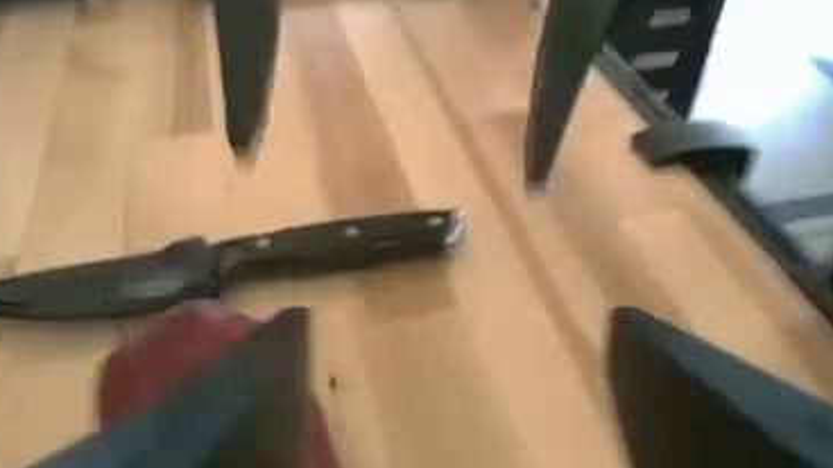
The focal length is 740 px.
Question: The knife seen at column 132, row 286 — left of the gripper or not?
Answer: yes

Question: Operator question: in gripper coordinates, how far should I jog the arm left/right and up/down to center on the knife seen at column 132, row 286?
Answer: left: 4.6 in, down: 2.6 in

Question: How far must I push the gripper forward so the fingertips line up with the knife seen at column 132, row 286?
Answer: about 6.3 in

